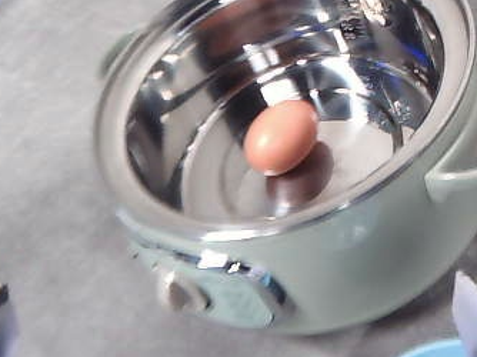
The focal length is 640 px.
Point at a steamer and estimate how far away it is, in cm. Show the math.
Pixel: (344, 252)
Edges: (134, 255), (475, 28)
Size in the image = √((475 - 134)² + (255 - 28)²) = 410 px
Actual size ≈ 23.0 cm
Depth = focal length × actual size / size in the image = 640 × 23.0 / 410 = 35.9 cm
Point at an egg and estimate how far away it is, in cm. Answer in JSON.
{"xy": [280, 137], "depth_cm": 41.5}
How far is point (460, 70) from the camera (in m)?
0.330
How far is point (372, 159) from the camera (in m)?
0.451
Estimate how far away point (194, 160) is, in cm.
46.1
